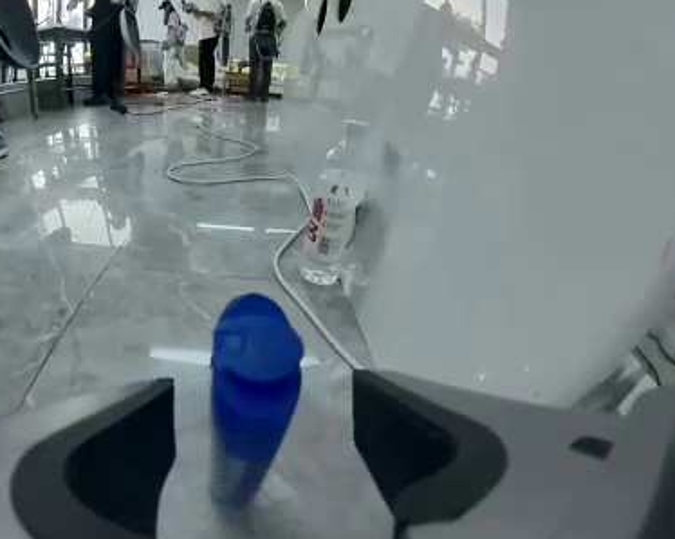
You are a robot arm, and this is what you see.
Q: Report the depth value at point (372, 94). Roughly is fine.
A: 0.35 meters
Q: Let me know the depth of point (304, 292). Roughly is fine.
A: 0.40 meters
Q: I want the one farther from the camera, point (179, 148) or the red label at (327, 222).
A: point (179, 148)
